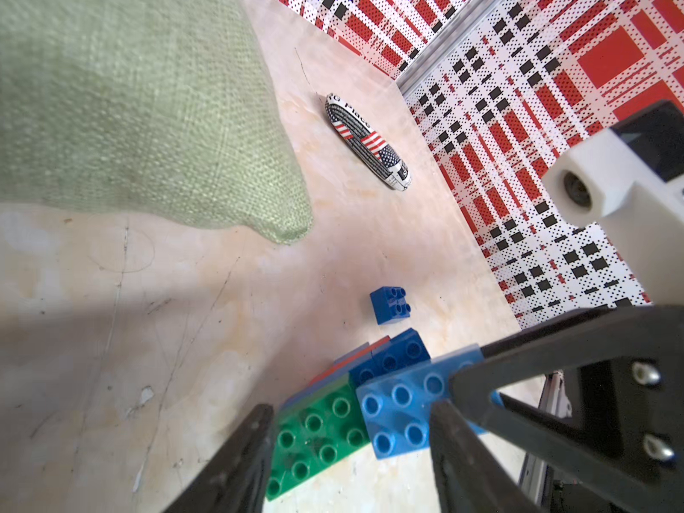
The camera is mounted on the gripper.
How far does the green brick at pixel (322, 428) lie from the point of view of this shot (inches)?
About 5.8 inches.

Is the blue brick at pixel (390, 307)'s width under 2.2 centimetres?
No.

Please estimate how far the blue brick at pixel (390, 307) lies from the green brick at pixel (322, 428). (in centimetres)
About 14.8 centimetres.

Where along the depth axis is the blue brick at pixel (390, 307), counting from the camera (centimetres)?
About 28.1 centimetres.

